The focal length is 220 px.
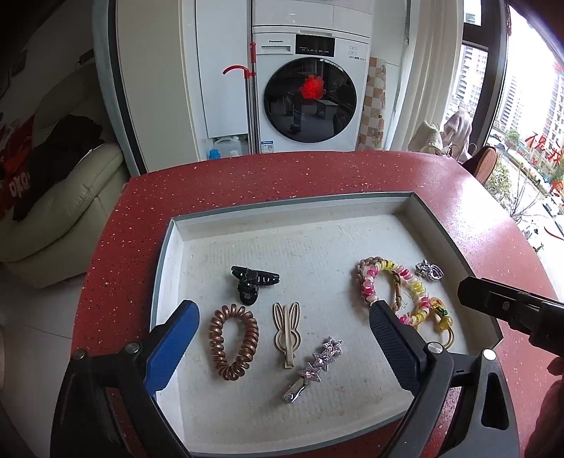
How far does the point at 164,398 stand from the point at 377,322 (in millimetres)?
148

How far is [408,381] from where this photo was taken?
6.2 cm

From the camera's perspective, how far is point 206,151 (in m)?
1.006

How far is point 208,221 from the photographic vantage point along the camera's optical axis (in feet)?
0.702

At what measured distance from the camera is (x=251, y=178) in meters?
0.312

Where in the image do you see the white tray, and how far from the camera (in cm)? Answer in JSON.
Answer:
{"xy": [183, 225], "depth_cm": 21.0}

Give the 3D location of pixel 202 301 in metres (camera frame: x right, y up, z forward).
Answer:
(-0.073, -0.054, 0.180)

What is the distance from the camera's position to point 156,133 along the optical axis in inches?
27.10

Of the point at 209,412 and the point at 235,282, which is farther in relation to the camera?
the point at 235,282

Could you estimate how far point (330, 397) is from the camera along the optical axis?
0.419 ft

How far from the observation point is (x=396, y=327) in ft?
0.269

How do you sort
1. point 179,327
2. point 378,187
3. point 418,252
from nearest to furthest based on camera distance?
point 179,327 < point 418,252 < point 378,187

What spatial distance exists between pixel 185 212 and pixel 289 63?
96.5 centimetres

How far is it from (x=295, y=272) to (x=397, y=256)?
4.43 inches

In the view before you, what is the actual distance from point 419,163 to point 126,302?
0.541 meters

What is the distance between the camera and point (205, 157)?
959 millimetres

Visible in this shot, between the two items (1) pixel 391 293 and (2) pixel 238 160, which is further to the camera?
(2) pixel 238 160

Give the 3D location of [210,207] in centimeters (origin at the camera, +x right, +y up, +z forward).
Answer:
(-9.6, 4.3, 26.8)

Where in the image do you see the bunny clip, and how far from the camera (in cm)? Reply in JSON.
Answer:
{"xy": [285, 333], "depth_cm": 15.9}
